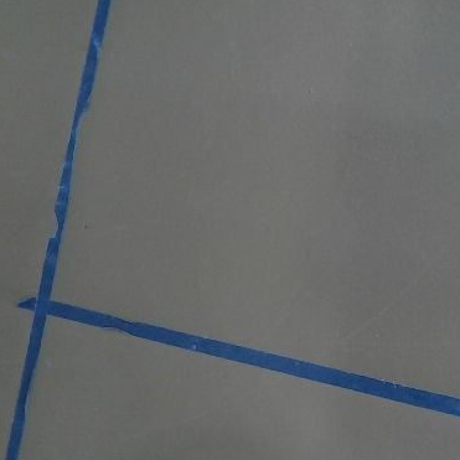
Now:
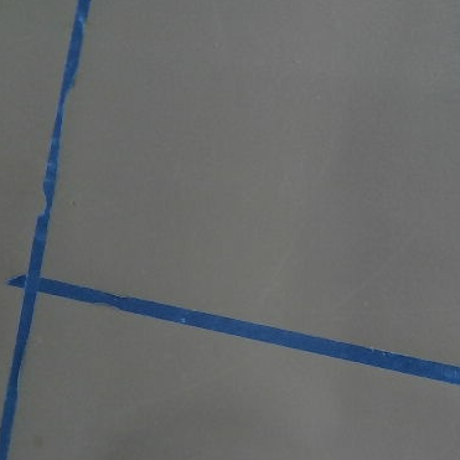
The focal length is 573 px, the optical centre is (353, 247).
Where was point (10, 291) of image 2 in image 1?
[20, 314]
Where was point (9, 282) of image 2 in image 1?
[18, 304]
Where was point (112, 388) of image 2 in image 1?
[121, 413]
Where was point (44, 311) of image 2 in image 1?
[53, 335]
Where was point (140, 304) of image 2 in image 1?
[151, 330]
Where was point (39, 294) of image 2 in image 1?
[48, 317]
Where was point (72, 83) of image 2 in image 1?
[86, 107]
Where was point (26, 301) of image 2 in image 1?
[36, 324]
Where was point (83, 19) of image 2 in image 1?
[98, 42]
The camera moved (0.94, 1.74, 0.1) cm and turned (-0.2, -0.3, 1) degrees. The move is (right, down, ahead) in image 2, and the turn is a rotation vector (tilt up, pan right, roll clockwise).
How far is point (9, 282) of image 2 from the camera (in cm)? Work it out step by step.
Same point in image 1: (18, 304)
Lens distortion: small
With the camera's turn undone = (18, 304) rotated by (0.2, 0.3, -1) degrees = (23, 308)
Shift in y = 308 - 282 = 26 px
Pixels from centre = 308 - 247 = 61 px
Depth = (focal length * move down - pixels from centre * move ahead) / shift = (573 * 1.74 - 61 * 0.1) / 26 = (997.02 - 6.1) / 26 = 990.92 / 26 = 38.1 cm
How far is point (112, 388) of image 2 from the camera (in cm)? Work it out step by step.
Same point in image 1: (121, 413)
Lens distortion: small
With the camera's turn undone = (121, 413) rotated by (0.2, 0.3, -1) degrees = (128, 414)
Shift in y = 414 - 388 = 26 px
Pixels from centre = 414 - 247 = 167 px
Depth = (focal length * move down - pixels from centre * move ahead) / shift = (573 * 1.74 - 167 * 0.1) / 26 = (997.02 - 16.7) / 26 = 980.32 / 26 = 37.7 cm
